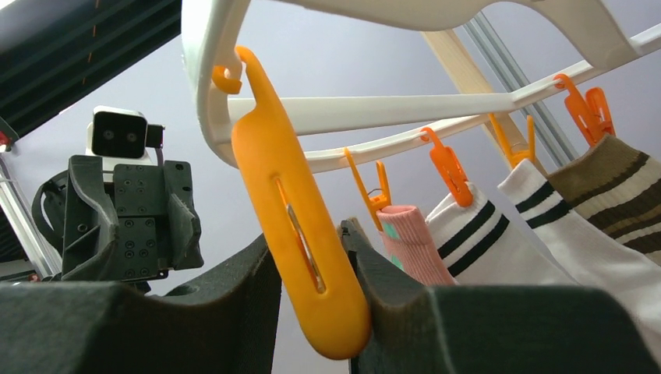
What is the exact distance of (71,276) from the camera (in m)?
0.22

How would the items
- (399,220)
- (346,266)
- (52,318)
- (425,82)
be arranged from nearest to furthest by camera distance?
(52,318) < (346,266) < (399,220) < (425,82)

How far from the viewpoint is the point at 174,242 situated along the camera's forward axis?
0.27m

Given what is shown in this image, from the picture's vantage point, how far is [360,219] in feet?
2.31

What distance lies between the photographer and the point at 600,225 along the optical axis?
0.26 metres

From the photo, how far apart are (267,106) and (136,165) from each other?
253 millimetres

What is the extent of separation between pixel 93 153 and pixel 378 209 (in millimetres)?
255

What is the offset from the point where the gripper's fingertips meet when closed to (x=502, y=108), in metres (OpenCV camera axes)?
(0.137, -0.077, 0.100)

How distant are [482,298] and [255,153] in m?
0.07

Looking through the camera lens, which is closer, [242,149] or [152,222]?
[242,149]

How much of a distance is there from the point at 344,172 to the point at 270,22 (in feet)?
1.23

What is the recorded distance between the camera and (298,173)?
0.08 m

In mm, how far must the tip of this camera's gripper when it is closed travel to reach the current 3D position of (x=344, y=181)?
564

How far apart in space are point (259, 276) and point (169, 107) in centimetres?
76.1

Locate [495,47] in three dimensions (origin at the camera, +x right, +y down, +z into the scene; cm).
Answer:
(35.5, -29.0, 70.4)

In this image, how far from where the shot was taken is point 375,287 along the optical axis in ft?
0.25

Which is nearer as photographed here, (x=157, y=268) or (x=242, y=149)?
(x=242, y=149)

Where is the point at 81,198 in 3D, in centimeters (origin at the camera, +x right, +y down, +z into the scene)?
(-16.7, 0.9, 22.6)

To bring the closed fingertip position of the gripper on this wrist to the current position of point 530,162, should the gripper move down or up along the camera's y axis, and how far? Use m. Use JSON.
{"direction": "up", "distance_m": 0.036}

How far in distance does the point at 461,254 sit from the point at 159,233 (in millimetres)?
244

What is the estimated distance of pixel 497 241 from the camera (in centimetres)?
25.9

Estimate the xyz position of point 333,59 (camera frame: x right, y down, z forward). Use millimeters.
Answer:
(13, -275, 732)

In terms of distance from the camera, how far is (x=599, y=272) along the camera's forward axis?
10.00 inches

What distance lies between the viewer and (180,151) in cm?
73.9

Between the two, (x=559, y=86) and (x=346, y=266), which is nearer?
(x=346, y=266)

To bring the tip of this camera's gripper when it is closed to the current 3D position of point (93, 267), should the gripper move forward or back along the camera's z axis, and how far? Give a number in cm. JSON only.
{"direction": "forward", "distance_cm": 6.6}

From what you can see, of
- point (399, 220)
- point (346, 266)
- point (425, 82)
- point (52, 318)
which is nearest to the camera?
point (52, 318)
